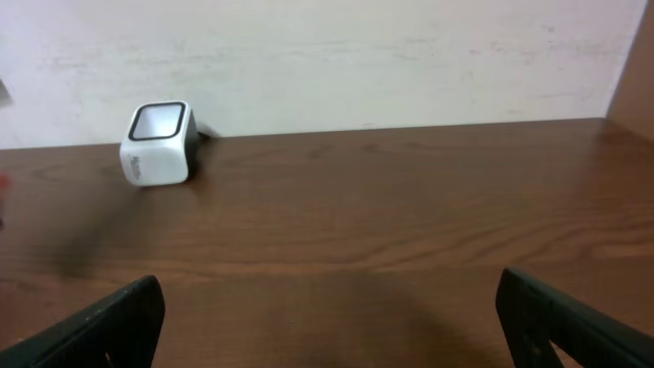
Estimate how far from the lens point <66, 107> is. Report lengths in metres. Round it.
0.57 metres

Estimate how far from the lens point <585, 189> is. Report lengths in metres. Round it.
0.43 metres

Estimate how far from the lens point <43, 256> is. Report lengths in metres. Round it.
0.36 metres

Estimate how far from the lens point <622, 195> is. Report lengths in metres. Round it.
0.41 metres

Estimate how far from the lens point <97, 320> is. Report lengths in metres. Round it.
0.07 metres

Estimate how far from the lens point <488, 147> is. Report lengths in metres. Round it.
0.54 metres

